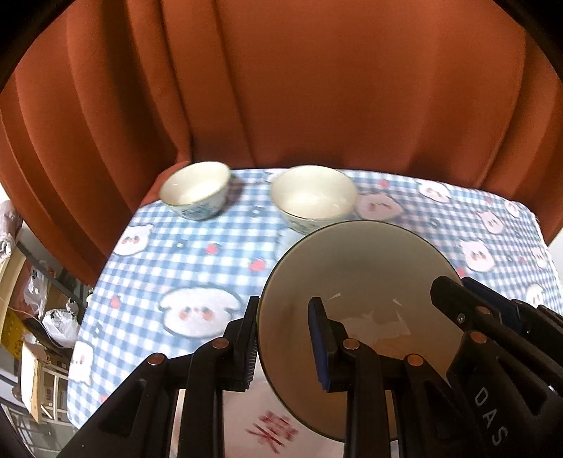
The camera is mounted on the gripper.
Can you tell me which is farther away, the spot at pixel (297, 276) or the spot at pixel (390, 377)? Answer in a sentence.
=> Of the spot at pixel (297, 276) and the spot at pixel (390, 377), the more remote from the camera is the spot at pixel (297, 276).
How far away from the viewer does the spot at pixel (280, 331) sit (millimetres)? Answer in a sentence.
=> The spot at pixel (280, 331) has a depth from the camera of 107 millimetres.
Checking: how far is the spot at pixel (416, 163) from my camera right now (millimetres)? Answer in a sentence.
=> The camera sees the spot at pixel (416, 163) at a depth of 398 millimetres.
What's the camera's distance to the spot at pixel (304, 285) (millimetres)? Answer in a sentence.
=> The photo places the spot at pixel (304, 285) at a depth of 127 millimetres.
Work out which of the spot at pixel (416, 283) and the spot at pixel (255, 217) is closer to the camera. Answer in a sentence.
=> Of the spot at pixel (416, 283) and the spot at pixel (255, 217), the camera is closer to the spot at pixel (416, 283).
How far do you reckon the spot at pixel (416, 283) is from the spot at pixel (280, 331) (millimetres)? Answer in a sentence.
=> The segment joining the spot at pixel (416, 283) and the spot at pixel (280, 331) has a length of 91 millimetres.
